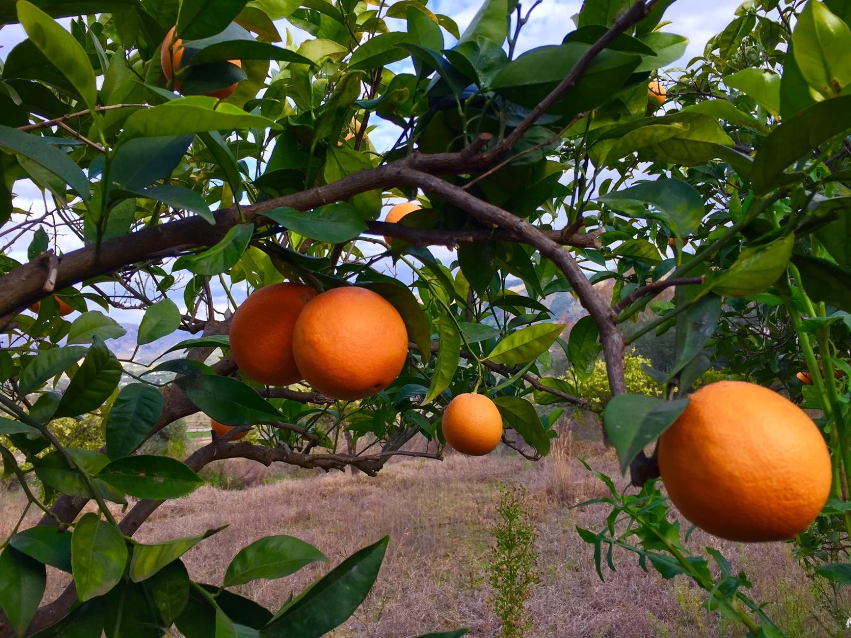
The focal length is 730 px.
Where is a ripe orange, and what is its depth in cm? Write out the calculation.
Position in the image: (745, 463)
Edges: (672, 425), (824, 504)
Apparent size = √((824 - 672)² + (504 - 425)²) = 171 px
Actual size ≈ 8.2 cm
Depth = focal length × actual size / apparent size = 730 × 8.2 / 171 = 35.0 cm
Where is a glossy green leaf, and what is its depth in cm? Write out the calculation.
Position in the image: (191, 119)
Edges: (124, 123), (277, 124)
Apparent size = √((277 - 124)² + (124 - 123)²) = 153 px
Actual size ≈ 8.5 cm
Depth = focal length × actual size / apparent size = 730 × 8.5 / 153 = 40.6 cm
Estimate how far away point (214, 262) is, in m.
0.443
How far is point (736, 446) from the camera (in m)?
0.349
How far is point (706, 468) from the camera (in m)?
0.348
